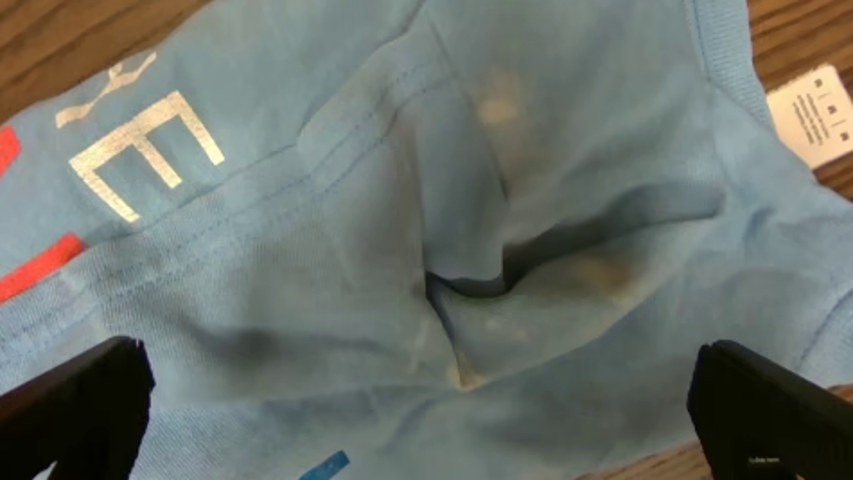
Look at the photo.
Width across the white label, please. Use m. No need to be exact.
0.02 m
